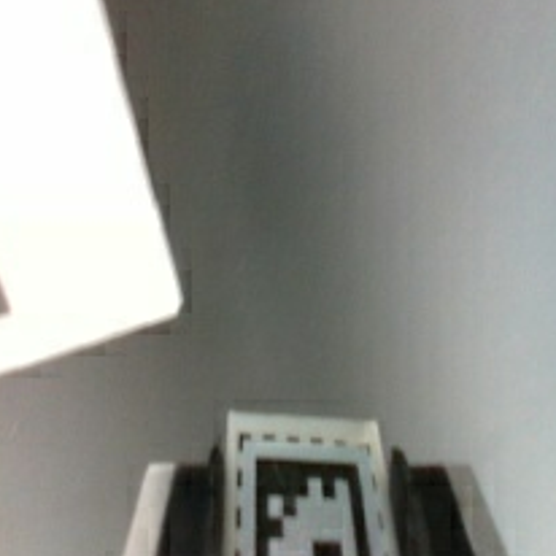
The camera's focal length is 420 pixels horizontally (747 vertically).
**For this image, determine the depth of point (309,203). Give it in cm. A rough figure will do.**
13

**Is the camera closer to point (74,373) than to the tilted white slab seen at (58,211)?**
No

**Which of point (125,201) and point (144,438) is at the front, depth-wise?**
point (125,201)

